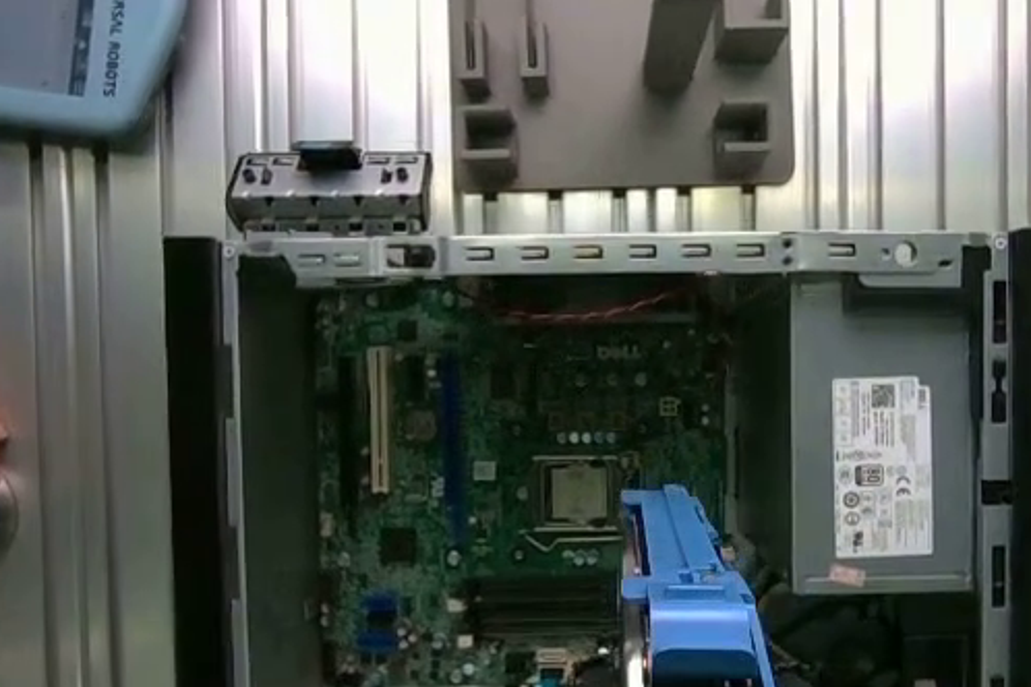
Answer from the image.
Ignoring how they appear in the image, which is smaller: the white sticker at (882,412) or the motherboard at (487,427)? The white sticker
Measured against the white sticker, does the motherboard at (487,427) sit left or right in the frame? Left
